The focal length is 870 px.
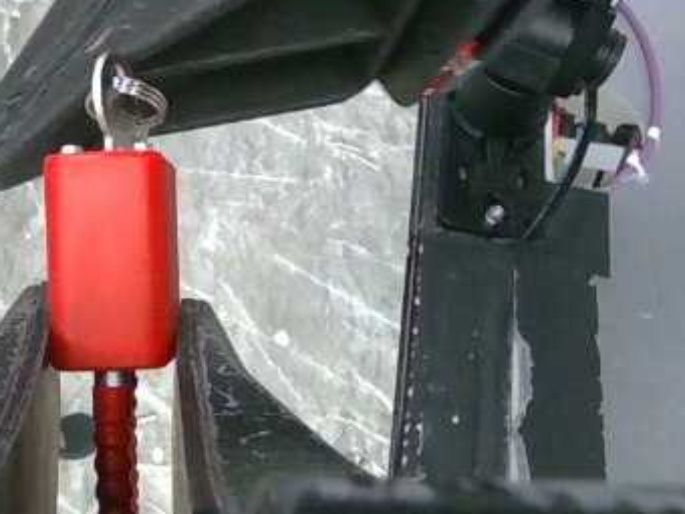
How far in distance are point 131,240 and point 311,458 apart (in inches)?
1.87

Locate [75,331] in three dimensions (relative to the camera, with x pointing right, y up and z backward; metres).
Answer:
(-0.036, -0.010, -0.114)

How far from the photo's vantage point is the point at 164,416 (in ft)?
0.295

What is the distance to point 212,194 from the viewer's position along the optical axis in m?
0.595

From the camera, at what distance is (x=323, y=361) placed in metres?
0.553

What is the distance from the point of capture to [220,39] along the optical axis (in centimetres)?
15.2

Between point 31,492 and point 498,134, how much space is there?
58.1 centimetres

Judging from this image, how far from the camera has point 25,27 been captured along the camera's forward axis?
25.09 inches

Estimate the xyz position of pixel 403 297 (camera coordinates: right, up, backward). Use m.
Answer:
(0.037, -0.025, -0.583)

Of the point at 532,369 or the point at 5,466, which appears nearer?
the point at 5,466

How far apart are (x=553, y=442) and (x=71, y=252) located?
47.5 centimetres

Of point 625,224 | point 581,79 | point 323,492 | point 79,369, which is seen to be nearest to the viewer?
point 323,492

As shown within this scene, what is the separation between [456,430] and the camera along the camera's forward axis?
545 millimetres

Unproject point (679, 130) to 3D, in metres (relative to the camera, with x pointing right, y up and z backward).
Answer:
(0.235, 0.092, -0.677)

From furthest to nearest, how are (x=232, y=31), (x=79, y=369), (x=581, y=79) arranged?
(x=581, y=79), (x=232, y=31), (x=79, y=369)

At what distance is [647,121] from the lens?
67.7 cm

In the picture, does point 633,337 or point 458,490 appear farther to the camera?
point 633,337

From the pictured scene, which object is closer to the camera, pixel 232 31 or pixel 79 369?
pixel 79 369

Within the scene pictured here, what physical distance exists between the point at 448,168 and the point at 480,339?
12.2 centimetres

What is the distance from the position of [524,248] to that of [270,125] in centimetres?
19.1

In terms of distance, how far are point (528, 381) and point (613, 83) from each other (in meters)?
0.255

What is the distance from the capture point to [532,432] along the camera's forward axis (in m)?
0.551

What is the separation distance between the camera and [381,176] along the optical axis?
0.624m
